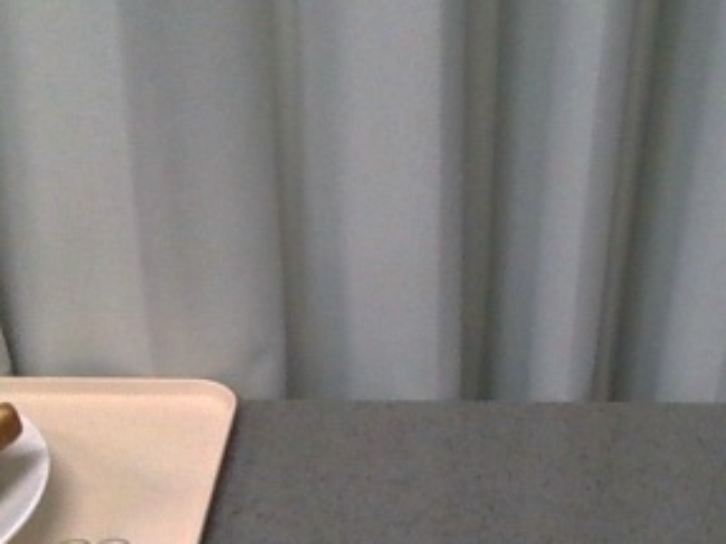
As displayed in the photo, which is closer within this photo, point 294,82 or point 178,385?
point 294,82

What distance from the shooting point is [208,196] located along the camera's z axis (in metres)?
0.639

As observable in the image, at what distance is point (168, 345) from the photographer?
0.682 m

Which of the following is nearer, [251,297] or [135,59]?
[135,59]

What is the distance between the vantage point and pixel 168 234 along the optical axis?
2.107ft

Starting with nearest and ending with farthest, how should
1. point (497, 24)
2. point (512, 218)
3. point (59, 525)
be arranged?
1. point (59, 525)
2. point (497, 24)
3. point (512, 218)

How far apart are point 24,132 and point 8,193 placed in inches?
1.82

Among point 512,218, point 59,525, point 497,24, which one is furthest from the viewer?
point 512,218

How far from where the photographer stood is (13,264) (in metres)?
0.668

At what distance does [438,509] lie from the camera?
580mm

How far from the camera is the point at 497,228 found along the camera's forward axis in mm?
678

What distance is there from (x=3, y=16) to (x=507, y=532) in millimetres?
413

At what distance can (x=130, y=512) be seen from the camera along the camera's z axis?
576 millimetres

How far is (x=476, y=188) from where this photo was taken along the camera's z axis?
26.00 inches

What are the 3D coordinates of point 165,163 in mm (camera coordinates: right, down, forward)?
(-119, -64, 623)

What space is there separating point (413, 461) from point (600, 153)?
0.733 feet

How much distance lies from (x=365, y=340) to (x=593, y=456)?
0.170 metres

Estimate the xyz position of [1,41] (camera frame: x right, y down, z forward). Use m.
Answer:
(-0.211, -0.133, 0.609)

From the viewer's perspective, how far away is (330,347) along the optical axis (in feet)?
2.282

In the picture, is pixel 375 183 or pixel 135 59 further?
pixel 375 183

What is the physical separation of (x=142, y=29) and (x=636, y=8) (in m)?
0.284

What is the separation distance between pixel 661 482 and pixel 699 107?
23.3 cm

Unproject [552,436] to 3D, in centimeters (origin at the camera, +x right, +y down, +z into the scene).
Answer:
(12.5, 10.9, 65.7)
